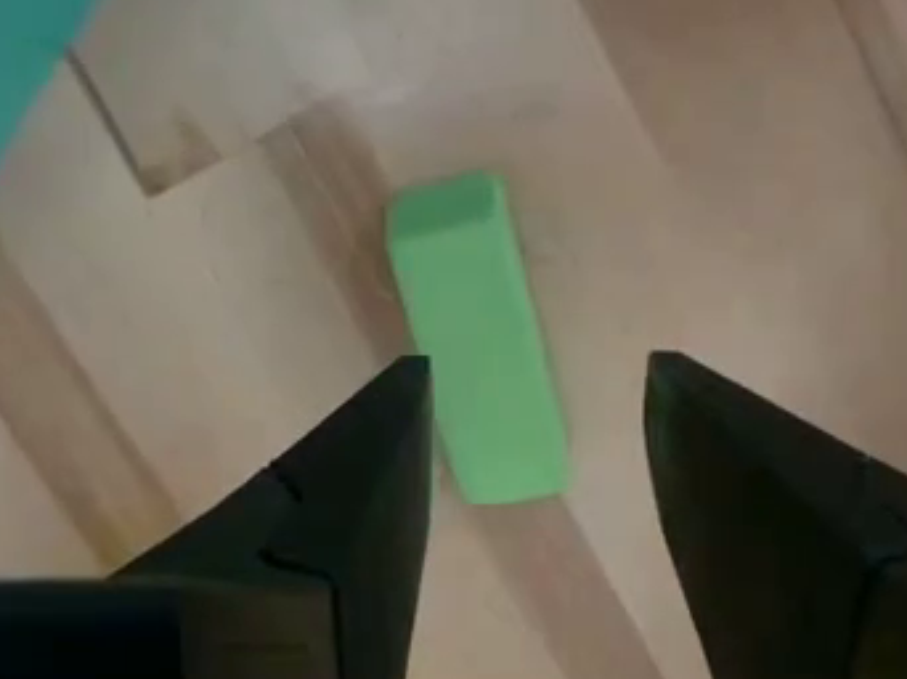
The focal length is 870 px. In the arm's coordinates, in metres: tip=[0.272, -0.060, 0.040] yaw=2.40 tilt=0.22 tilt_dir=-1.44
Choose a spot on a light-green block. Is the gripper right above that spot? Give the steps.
Light-green block: at (478, 372)
Where the gripper would land: (577, 293)
Offset right in the picture ≈ -0.017 m
Offset up in the picture ≈ -0.013 m
Picture right, in the arm's axes = (cos(yaw), sin(yaw)) = (cos(2.40), sin(2.40)) = (-0.737, 0.675)
Picture up, in the arm's axes = (-sin(yaw), cos(yaw)) = (-0.675, -0.737)
Move = offset right × picture right + offset up × picture up = -0.017 × (-0.737, 0.675) + (-0.013) × (-0.675, -0.737) = (0.021, -0.002) m
Target = tip + move = (0.272, -0.060) + (0.021, -0.002) = (0.293, -0.062) m
Distance to move = √(0.021² + (-0.002)²) = 0.021 m
Lined up (within 0.02 m)? 0.021 ≥ 0.02, so no
